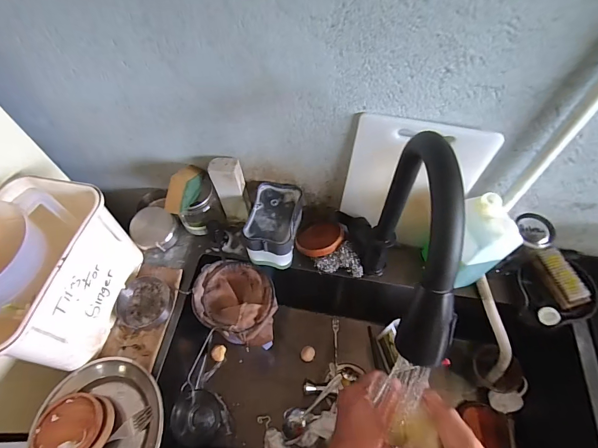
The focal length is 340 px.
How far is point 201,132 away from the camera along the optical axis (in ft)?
1.95

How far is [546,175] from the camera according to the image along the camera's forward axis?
56.0cm

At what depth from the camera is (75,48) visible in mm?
479

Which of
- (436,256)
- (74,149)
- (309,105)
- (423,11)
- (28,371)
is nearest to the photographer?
(436,256)

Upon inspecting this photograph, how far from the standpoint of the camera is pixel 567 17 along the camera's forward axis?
0.37 meters

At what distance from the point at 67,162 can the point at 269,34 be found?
569 millimetres

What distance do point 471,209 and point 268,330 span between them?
0.39 metres

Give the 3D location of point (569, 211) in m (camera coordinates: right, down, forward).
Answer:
(0.465, -0.022, 0.624)

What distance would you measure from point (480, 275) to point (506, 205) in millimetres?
160

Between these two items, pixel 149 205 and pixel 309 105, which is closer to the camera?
pixel 309 105

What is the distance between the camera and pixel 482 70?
42.4 cm

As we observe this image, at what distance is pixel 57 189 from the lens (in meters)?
0.59

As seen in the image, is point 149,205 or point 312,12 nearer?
point 312,12

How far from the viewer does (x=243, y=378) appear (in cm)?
77.7

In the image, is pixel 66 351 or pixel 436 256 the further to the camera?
pixel 66 351

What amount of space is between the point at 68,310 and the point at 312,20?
533 mm

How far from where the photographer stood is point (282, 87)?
18.96 inches

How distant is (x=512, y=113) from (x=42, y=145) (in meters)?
0.85

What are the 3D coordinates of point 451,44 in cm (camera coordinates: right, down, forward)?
(17.3, -20.6, 40.3)

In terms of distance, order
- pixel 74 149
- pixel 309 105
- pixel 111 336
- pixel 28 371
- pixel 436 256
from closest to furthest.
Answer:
pixel 436 256 < pixel 309 105 < pixel 111 336 < pixel 74 149 < pixel 28 371

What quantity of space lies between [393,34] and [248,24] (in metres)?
0.17

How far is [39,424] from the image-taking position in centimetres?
50.9

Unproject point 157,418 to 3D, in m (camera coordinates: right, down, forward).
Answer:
(-0.222, 0.303, 0.514)
